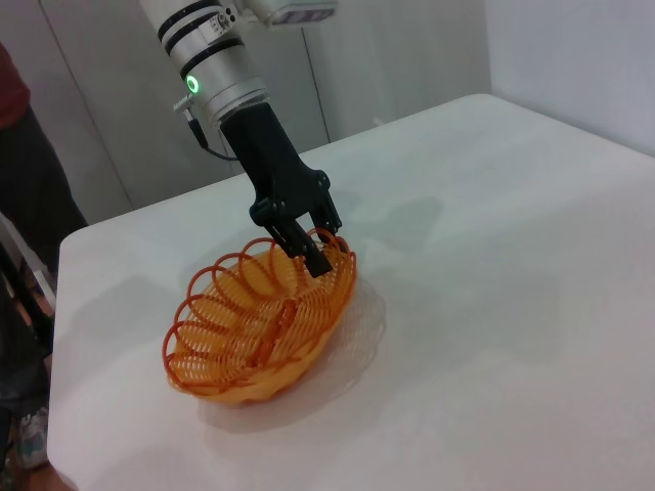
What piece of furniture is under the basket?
Table
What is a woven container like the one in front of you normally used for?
Holding or serving items
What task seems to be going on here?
A robot arm seems to be grasping a basket by its rim to move it.
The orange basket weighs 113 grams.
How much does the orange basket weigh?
The orange basket weighs 113 grams.
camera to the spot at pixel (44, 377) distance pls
167.8cm, roughly.
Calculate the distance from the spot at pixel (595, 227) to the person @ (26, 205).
Around 112.6cm, point to point.
